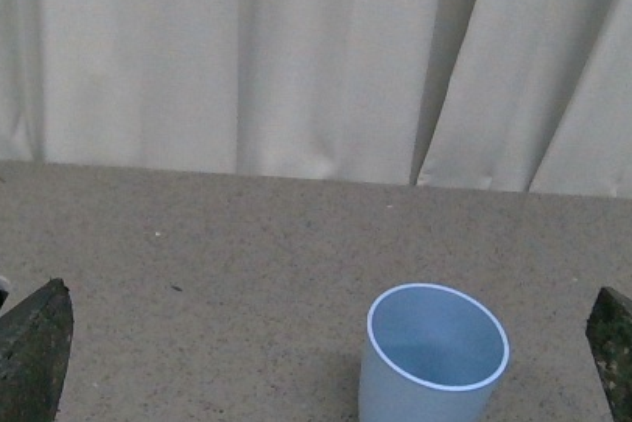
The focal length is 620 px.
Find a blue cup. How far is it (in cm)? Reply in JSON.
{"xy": [435, 358], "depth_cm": 39.7}
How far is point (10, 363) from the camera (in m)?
0.08
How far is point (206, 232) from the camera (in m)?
0.58
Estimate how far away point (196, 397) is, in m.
0.42
